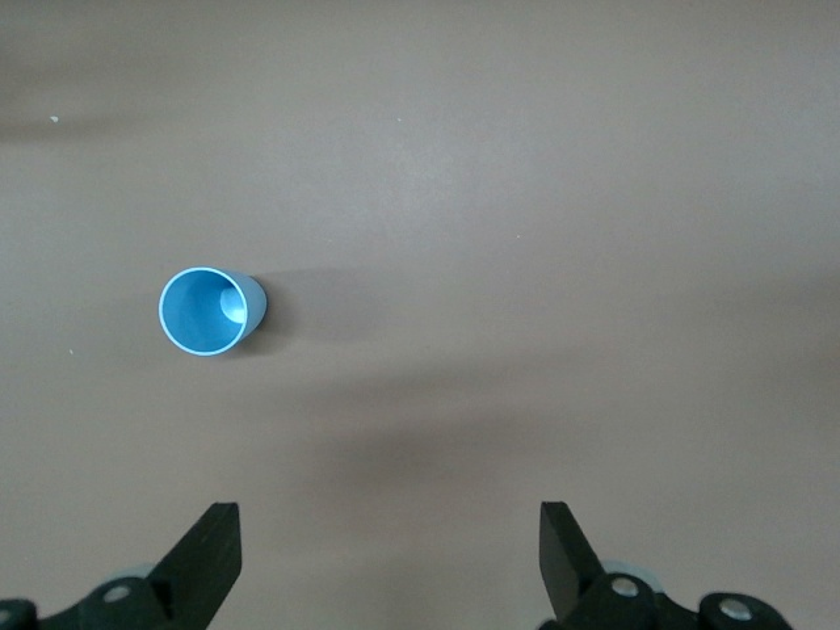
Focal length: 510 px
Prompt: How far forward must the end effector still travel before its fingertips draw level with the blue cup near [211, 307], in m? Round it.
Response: roughly 0.38 m

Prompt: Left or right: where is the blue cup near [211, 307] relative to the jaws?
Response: left

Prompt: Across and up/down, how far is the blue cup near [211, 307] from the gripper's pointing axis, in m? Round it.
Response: 0.22 m left, 0.04 m up

